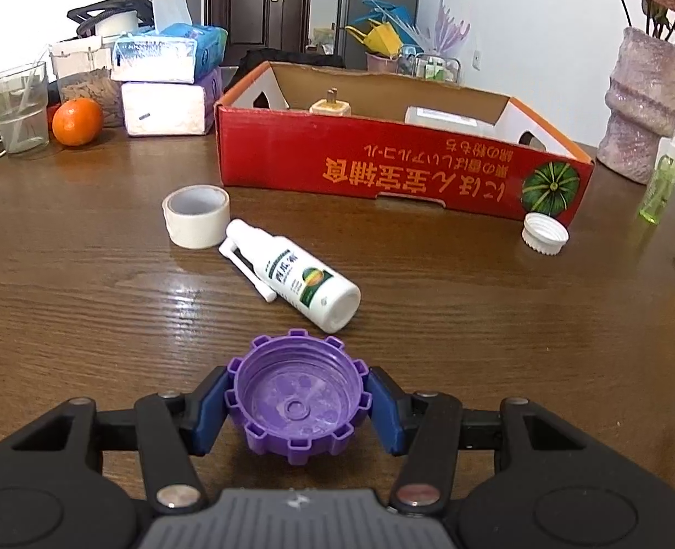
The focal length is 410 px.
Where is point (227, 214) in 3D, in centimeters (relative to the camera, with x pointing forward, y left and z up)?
(26.2, 7.2, 4.0)

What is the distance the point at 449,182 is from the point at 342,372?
0.225m

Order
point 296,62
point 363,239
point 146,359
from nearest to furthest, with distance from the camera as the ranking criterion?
1. point 146,359
2. point 363,239
3. point 296,62

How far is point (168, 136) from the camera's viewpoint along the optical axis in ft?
1.378

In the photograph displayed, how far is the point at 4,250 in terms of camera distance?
234 mm

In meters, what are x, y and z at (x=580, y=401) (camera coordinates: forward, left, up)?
(0.192, -0.136, -0.069)

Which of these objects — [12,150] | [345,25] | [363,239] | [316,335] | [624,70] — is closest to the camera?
[316,335]

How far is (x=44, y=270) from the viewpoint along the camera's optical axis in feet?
0.736

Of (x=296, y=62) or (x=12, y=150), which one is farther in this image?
(x=296, y=62)

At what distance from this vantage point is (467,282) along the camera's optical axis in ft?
0.862

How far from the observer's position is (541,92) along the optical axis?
46.55 inches

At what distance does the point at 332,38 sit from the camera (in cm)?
365.6

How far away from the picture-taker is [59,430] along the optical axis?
0.243 feet

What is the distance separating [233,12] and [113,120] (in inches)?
170.03

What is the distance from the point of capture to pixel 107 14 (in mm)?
366

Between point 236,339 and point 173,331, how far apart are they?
0.034 metres

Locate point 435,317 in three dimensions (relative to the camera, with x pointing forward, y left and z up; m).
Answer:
(0.233, -0.057, -0.025)

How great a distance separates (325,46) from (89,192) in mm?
4009

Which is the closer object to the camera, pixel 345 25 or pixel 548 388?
pixel 548 388

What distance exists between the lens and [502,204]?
0.331 m

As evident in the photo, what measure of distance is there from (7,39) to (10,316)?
3.079 meters

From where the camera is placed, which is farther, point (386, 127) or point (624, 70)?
point (624, 70)

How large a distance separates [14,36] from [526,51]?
9.976 ft
